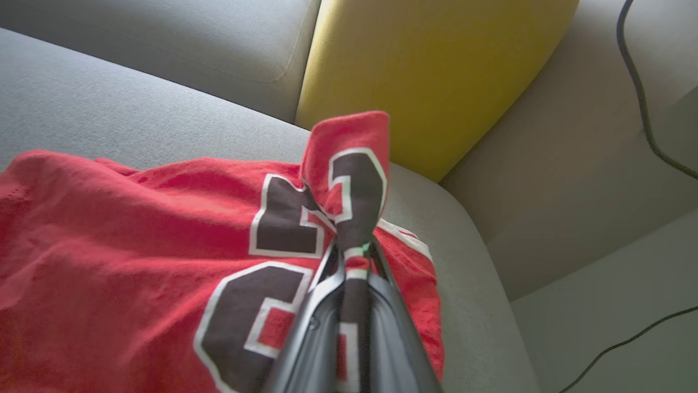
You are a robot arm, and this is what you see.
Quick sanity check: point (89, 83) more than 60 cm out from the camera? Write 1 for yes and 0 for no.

0

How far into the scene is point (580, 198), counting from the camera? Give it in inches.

12.8

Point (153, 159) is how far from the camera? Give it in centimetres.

20.8

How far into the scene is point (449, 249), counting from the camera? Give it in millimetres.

335

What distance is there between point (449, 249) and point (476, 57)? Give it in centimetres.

25.0

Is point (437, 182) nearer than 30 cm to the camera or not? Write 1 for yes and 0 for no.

0

